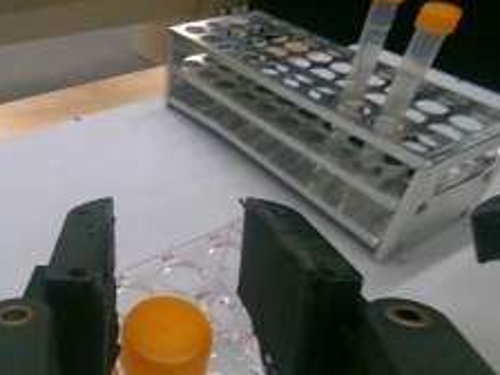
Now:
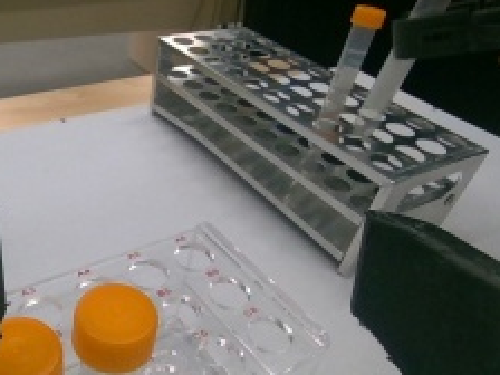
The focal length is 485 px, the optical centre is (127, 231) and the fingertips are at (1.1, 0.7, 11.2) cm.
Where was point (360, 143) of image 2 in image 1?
[390, 125]
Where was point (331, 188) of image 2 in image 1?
[361, 173]
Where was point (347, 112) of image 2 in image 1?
[372, 92]
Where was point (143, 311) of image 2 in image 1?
[195, 325]
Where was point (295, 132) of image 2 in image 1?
[318, 117]
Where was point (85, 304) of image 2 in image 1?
[133, 320]
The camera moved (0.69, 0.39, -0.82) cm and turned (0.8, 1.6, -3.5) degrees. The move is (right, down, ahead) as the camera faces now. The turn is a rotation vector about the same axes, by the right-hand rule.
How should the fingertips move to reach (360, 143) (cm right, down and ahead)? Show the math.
Same point in image 1: (390, 125)
Lens distortion: small
Without the rotation = (390, 125) rotated by (-0.8, -1.6, 3.5) degrees = (378, 149)
Disparity in x = 378 - 360 = 18 px
Pixels from centre = 378 - 127 = 251 px
Depth = (focal length × move right - pixels from centre × move ahead) / disparity = (485 × 0.69 - 251 × (-0.82)) / 18 = (334.65 - (-205.82)) / 18 = 540.47 / 18 = 30.0 cm
Right of the camera = (x - centre x) × depth / focal length = (360 - 127) × 30.0 / 485 = 14.4 cm
Down from the camera = (y - centre y) × depth / focal length = (143 - 231) × 30.0 / 485 = -5.4 cm
Offset = (right, down, depth) - fingertips = (14.4, -5.4, 30.0) - (1.1, 0.7, 11.2) = (13.3, -6.1, 18.8) cm
Between the fingers? no
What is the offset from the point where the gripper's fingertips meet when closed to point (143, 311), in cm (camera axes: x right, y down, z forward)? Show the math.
Same point in image 1: (195, 325)
Lens distortion: small
Without the rotation = (195, 325) rotated by (-0.8, -1.6, 3.5) degrees = (175, 335)
Disparity in x = 175 - 143 = 32 px
Pixels from centre = 175 - 127 = 48 px
Depth = (focal length × move right - pixels from centre × move ahead) / disparity = (485 × 0.69 - 48 × (-0.82)) / 32 = (334.65 - (-39.36)) / 32 = 374.01 / 32 = 11.7 cm
Right of the camera = (x - centre x) × depth / focal length = (143 - 127) × 11.7 / 485 = 0.4 cm
Down from the camera = (y - centre y) × depth / focal length = (311 - 231) × 11.7 / 485 = 1.9 cm
Offset = (right, down, depth) - fingertips = (0.4, 1.9, 11.7) - (1.1, 0.7, 11.2) = (-0.7, 1.2, 0.5) cm
Between the fingers? maybe
